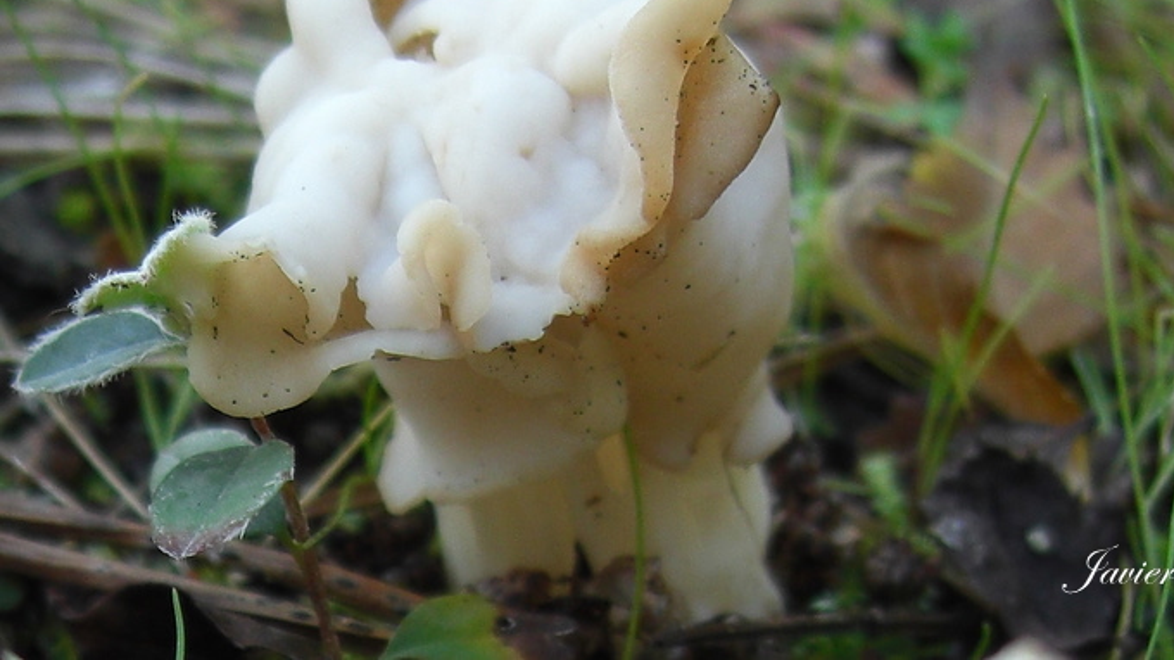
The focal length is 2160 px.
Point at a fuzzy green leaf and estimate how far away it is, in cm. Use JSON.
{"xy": [92, 351], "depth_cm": 16.4}
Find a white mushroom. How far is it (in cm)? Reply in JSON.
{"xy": [501, 222], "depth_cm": 16.2}
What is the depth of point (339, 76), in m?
0.175
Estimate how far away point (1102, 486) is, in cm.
21.0
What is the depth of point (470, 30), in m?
0.177
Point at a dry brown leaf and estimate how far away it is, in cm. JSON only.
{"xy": [948, 253], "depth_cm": 23.2}
